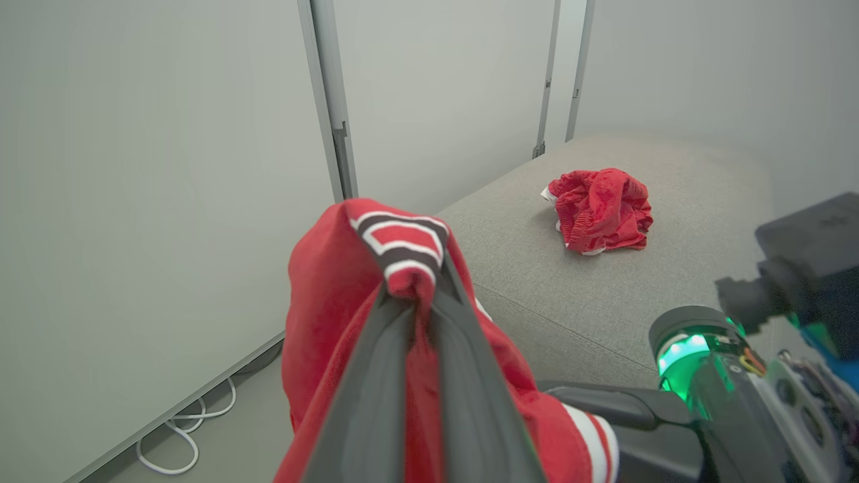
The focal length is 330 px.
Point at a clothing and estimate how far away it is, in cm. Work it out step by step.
Pixel: (598, 198)
Edge pixels: (592, 171), (601, 251)
Span in pixels = √((601 − 592)² + (251 − 171)²) = 81 px
Real span ≈ 11.2 cm
Distance from the camera = focal length × real span / span in pixels = 330 × 11.2 / 81 = 45.6 cm
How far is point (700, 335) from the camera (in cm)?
14.8
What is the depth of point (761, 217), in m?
0.570
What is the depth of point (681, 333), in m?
0.154
